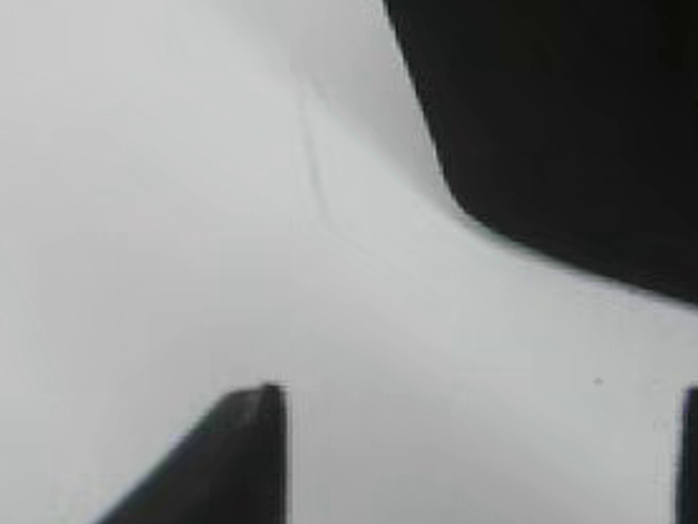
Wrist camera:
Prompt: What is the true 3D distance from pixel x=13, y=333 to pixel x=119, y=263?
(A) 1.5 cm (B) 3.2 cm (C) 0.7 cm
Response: B

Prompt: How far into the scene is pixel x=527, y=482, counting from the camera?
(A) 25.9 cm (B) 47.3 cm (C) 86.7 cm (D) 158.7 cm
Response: A

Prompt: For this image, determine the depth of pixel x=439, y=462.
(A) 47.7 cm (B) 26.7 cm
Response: B

